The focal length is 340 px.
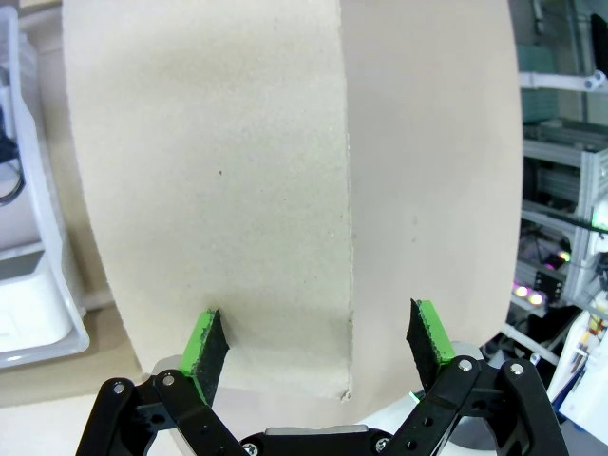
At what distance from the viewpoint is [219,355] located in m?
0.132

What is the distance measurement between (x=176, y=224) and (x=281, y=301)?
5.1 cm

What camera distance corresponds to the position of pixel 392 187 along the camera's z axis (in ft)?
1.077

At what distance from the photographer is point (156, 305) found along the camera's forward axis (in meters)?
0.146

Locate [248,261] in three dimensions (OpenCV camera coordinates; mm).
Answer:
(-21, 10, 130)

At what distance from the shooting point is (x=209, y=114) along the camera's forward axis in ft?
0.363

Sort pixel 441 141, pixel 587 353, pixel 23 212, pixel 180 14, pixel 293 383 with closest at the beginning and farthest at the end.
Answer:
pixel 180 14 → pixel 293 383 → pixel 23 212 → pixel 441 141 → pixel 587 353

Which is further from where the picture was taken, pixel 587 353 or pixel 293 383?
pixel 587 353

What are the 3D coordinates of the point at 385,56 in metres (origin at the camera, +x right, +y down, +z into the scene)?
(0.075, -0.164, 0.283)

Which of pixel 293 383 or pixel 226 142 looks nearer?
pixel 226 142

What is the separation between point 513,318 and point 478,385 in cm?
204.8

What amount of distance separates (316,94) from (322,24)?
2.3 centimetres

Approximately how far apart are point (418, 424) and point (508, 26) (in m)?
0.476

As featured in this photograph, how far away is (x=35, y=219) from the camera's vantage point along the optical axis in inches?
7.94

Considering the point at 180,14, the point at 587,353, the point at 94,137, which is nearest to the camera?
the point at 180,14

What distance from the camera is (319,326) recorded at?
0.136 metres

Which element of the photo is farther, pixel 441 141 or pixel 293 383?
pixel 441 141

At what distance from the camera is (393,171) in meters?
0.323

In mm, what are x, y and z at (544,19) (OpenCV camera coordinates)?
(1492, -1338, 1454)

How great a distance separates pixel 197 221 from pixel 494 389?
11.7 centimetres

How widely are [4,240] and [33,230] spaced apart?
0.101 ft

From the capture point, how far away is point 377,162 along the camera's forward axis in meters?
0.313

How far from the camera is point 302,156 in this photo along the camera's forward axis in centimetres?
11.2
